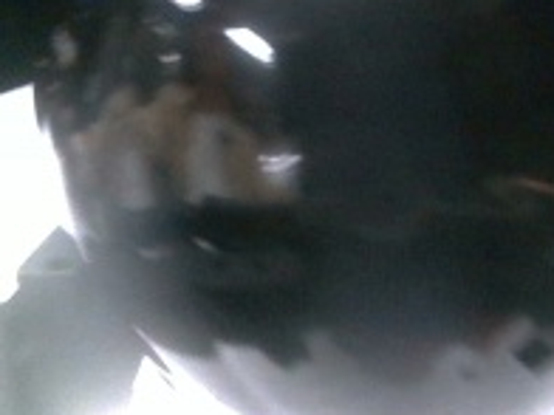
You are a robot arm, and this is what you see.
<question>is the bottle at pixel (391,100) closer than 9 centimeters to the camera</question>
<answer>Yes</answer>
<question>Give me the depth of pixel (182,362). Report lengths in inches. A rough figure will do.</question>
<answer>3 inches</answer>
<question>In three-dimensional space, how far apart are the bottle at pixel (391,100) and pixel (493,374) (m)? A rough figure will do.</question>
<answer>0.03 meters</answer>
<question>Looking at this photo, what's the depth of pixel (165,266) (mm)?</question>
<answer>62 millimeters</answer>
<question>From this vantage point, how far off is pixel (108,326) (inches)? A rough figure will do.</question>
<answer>3 inches</answer>
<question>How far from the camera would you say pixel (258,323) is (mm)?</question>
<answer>60 millimeters</answer>
